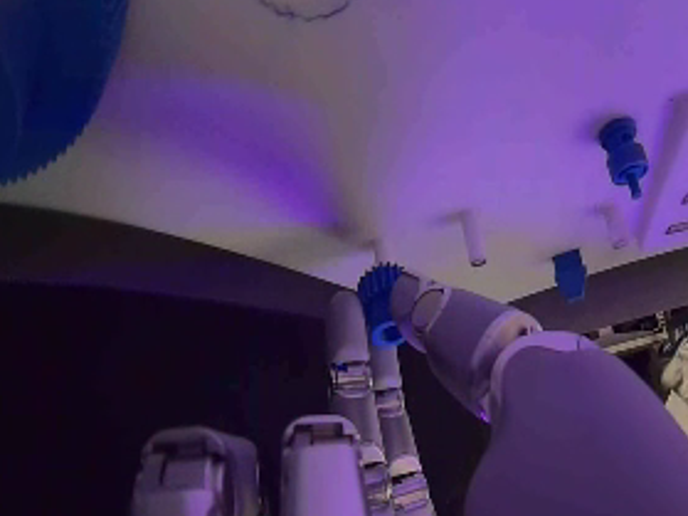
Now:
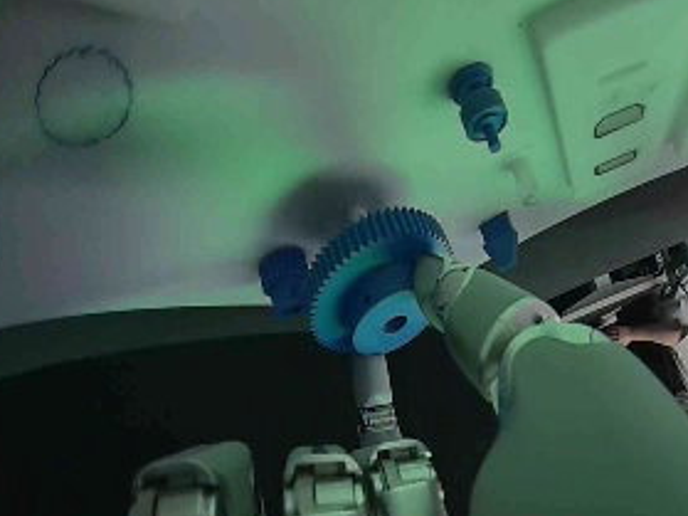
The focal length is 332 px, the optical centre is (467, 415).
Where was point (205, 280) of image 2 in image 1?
[300, 241]
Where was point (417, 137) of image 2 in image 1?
[554, 163]
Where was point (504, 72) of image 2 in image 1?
[643, 133]
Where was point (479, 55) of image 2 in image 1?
[631, 113]
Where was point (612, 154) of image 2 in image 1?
[686, 218]
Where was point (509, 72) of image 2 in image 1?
[647, 135]
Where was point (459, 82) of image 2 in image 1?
[611, 131]
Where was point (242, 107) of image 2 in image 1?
[444, 70]
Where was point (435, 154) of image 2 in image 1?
[557, 183]
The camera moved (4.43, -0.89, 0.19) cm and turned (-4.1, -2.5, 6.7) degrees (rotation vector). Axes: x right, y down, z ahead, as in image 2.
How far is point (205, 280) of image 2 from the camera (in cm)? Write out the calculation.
Same point in image 1: (300, 241)
Lens distortion: too large to triangulate
Depth by eye: about 11.0 cm
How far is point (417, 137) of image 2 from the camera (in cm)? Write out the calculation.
Same point in image 1: (554, 163)
Lens distortion: too large to triangulate
Depth by eye: about 9.8 cm
